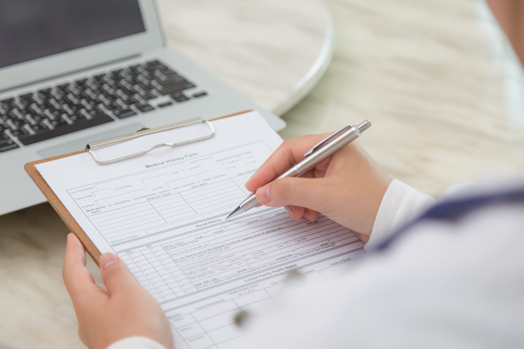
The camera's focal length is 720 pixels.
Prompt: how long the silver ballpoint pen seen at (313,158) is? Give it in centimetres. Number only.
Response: 15.5

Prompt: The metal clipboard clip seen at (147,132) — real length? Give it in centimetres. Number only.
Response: 12.3

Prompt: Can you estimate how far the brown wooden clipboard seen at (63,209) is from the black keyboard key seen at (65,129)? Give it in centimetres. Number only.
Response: 15.8

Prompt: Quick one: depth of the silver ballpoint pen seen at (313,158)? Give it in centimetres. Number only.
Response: 64.3

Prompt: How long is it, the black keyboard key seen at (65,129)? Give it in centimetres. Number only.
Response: 9.8

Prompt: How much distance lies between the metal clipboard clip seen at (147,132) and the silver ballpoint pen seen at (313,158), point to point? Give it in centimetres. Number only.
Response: 17.2

